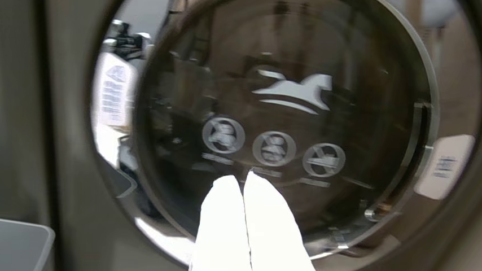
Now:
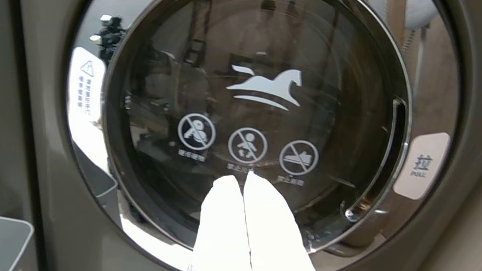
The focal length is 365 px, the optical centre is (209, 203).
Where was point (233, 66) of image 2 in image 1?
[261, 71]
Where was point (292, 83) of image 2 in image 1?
[318, 87]
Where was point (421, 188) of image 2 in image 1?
[443, 188]
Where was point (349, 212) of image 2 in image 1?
[369, 212]
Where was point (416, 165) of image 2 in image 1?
[439, 166]
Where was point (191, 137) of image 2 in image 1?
[216, 141]
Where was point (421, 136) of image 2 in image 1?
[444, 138]
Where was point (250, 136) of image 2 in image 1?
[276, 139]
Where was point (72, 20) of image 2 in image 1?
[100, 25]
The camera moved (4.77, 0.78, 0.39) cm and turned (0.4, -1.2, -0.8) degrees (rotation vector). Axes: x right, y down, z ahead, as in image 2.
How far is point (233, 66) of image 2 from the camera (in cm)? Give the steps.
In image 1: (261, 71)
Lens distortion: small
With the camera's turn undone = (261, 71) rotated by (-0.4, 1.2, 0.8) degrees = (271, 74)
Parallax in x = 271 - 233 = 38 px
Pixels from centre = 271 - 209 = 62 px
Depth = (focal length * move right - pixels from centre * move ahead) / parallax = (365 * 4.77 - 62 * 0.39) / 38 = (1741.05 - 24.18) / 38 = 1716.87 / 38 = 45.2 cm
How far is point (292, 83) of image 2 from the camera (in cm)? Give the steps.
In image 1: (318, 87)
Lens distortion: small
With the camera's turn undone = (318, 87) rotated by (-0.4, 1.2, 0.8) degrees = (328, 91)
Parallax in x = 328 - 292 = 36 px
Pixels from centre = 328 - 209 = 119 px
Depth = (focal length * move right - pixels from centre * move ahead) / parallax = (365 * 4.77 - 119 * 0.39) / 36 = (1741.05 - 46.41) / 36 = 1694.64 / 36 = 47.1 cm
